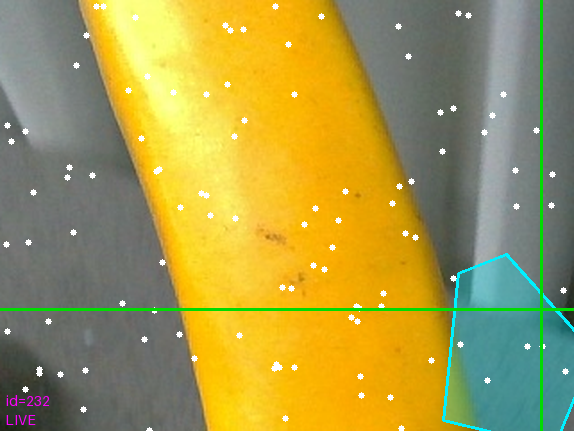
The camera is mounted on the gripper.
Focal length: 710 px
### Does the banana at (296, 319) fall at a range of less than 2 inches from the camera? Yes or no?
No.

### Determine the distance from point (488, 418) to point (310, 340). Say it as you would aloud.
Twelve inches.

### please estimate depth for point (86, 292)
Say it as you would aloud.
Eighteen inches.

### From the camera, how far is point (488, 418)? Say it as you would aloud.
Fourteen inches.

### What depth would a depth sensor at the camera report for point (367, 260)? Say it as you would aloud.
Three inches.

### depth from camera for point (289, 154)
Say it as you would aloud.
Three inches.

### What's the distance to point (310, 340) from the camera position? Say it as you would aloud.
Three inches.

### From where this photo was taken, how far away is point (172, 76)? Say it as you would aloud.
Three inches.

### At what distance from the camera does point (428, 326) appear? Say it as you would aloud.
Three inches.

